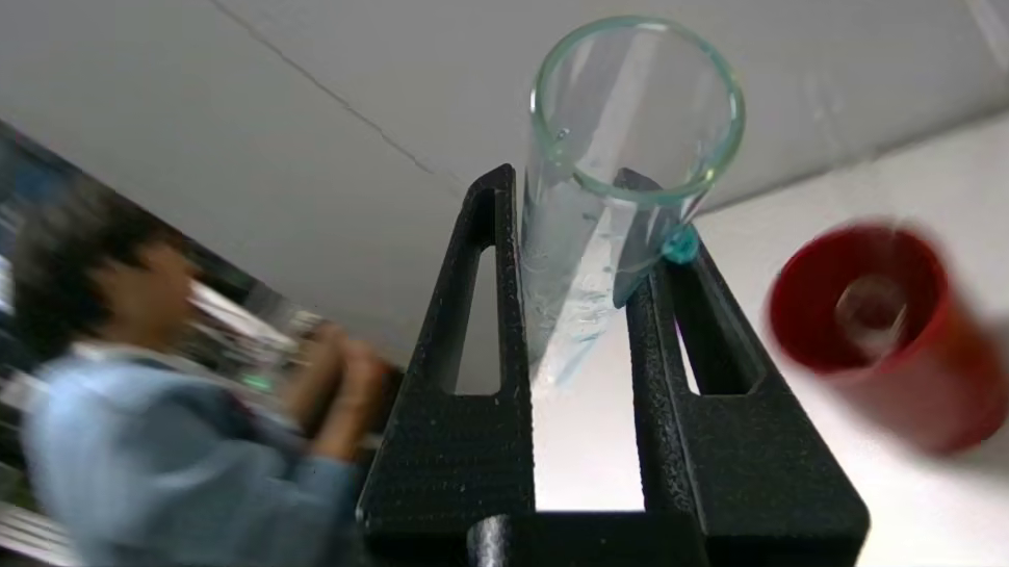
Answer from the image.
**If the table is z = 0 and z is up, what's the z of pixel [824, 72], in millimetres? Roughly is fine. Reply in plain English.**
It's 82 mm up.

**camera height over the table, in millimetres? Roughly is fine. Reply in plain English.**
It's 340 mm up.

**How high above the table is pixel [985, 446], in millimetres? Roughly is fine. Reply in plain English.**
Its height is 0 mm.

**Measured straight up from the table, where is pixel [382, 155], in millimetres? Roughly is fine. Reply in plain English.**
It's 202 mm up.

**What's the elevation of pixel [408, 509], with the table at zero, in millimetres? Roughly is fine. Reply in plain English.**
Its height is 301 mm.

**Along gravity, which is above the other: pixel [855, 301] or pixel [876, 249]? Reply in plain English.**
Pixel [876, 249] is higher.

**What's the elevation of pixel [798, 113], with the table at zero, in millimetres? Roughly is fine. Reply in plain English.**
Its height is 59 mm.

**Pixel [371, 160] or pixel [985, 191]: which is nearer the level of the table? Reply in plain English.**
It's pixel [985, 191].

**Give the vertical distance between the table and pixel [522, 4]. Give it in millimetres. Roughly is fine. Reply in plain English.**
It's 234 mm up.

